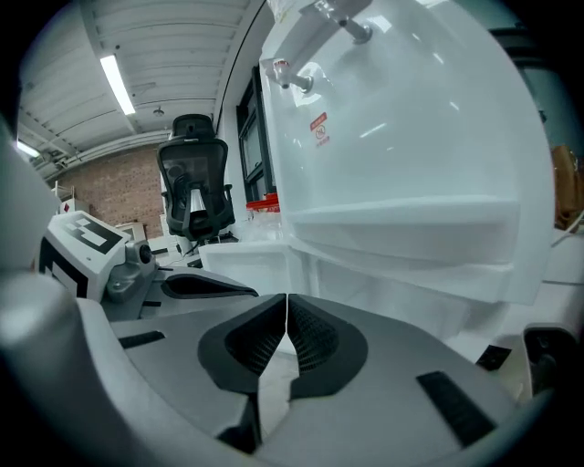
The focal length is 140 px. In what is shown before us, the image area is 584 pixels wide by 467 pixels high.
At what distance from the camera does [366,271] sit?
0.12 meters

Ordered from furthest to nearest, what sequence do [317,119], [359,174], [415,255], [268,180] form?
[268,180], [317,119], [359,174], [415,255]

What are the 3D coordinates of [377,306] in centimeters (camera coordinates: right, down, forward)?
(23.9, 20.8, 32.0)

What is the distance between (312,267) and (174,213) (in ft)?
3.43

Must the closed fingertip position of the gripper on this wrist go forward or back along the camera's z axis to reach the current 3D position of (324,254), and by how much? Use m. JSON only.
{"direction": "forward", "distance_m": 0.057}

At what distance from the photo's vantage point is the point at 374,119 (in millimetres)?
100

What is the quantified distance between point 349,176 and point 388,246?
0.299ft

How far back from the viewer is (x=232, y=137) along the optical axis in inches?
80.21

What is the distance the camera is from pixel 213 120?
7.684ft

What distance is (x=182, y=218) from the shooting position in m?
0.83

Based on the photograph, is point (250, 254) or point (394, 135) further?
point (250, 254)

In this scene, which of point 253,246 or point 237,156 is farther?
point 237,156

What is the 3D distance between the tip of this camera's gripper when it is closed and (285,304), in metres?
0.01

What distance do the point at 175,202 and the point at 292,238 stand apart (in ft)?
3.39

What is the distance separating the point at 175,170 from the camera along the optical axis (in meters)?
0.75

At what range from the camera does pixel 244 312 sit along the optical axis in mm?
71

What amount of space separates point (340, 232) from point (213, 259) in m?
0.38

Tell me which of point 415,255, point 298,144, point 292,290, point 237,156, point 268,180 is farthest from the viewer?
point 237,156

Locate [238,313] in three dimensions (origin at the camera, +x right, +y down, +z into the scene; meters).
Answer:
(-0.030, 0.046, 0.068)

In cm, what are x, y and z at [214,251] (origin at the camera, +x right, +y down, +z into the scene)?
(-21.2, 5.5, 34.9)

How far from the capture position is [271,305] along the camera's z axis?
84 mm

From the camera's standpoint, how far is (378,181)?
4.61 inches

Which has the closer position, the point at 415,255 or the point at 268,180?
the point at 415,255

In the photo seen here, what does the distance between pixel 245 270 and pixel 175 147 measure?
100.4 cm

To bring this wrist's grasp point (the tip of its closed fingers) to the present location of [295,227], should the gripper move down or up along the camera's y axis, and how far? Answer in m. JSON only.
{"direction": "up", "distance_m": 0.059}

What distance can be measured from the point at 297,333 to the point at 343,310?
0.127ft

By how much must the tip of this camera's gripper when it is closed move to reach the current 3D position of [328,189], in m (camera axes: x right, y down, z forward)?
(0.056, -0.109, 0.068)
